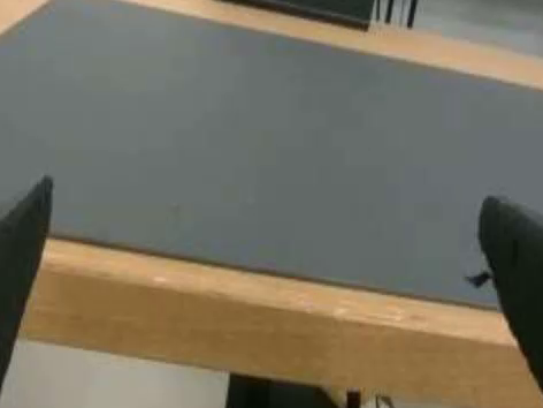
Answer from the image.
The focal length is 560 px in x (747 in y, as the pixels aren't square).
the spot at pixel (410,99) observed depth:
0.470m
the spot at pixel (429,380) observed depth:
0.233m
the spot at pixel (475,116) observed depth:
0.471m
the spot at pixel (125,36) observed depth:
0.451m
the spot at pixel (148,42) observed depth:
0.452m
